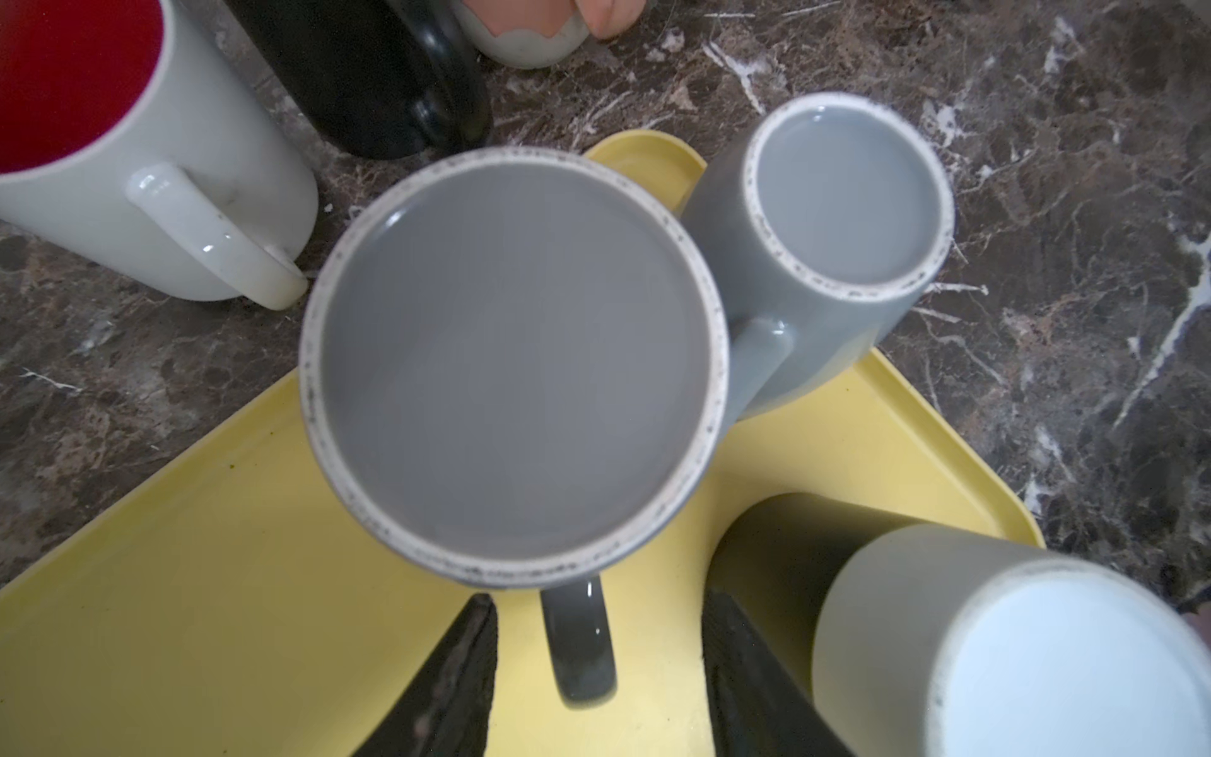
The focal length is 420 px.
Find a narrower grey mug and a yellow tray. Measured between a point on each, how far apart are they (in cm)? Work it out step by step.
Narrower grey mug: pixel (514, 345), depth ≈ 7.7 cm
Yellow tray: pixel (221, 624), depth ≈ 15.9 cm
Offset across the image ≈ 15.8 cm
Depth offset = 15.9 - 7.7 = 8.2 cm
Straight-line distance = √(offset across the image² + depth offset²) = √(15.8² + 8.2²) = 17.8 cm
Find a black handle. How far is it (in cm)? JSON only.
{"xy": [464, 114], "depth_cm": 16.0}
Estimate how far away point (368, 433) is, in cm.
7.0
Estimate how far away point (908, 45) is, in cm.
25.0
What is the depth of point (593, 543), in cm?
7.0
